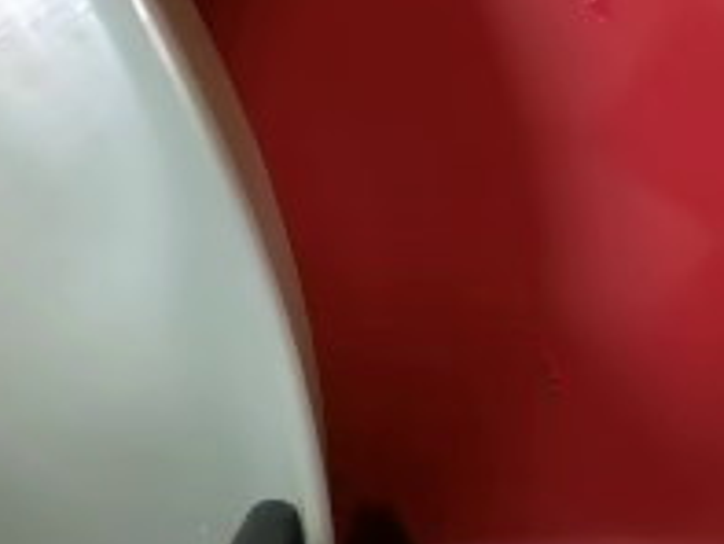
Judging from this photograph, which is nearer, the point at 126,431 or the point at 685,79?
the point at 685,79

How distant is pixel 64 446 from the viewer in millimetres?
108

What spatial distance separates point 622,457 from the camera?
0.096 metres

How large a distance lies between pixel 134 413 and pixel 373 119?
1.35 inches

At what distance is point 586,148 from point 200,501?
4.5 centimetres

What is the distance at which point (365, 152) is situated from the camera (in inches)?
3.61

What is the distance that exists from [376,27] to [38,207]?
3.4cm

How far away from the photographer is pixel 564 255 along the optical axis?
0.296 feet

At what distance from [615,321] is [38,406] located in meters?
0.051

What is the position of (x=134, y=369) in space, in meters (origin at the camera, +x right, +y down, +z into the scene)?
(-0.019, 0.008, 0.103)

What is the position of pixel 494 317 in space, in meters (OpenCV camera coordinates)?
(0.010, 0.003, 0.094)

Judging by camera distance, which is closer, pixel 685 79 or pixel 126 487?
pixel 685 79

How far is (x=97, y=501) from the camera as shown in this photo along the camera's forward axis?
0.109m

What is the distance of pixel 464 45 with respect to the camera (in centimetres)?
8.6

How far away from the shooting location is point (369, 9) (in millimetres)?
87

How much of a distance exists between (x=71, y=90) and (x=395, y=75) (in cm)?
2.7

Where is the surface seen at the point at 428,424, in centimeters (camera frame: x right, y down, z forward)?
(0.5, 1.2, 10.0)

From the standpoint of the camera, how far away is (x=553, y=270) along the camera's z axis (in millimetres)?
91

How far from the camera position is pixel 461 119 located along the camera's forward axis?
0.088 metres
